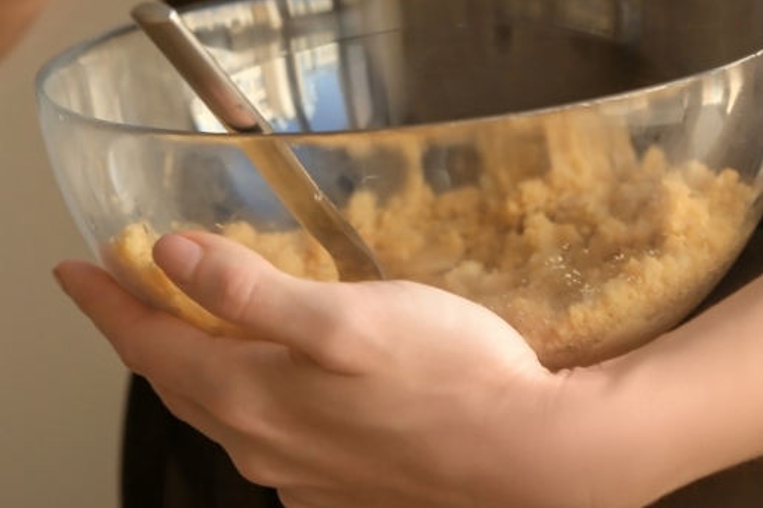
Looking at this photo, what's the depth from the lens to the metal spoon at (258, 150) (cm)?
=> 44.2 cm
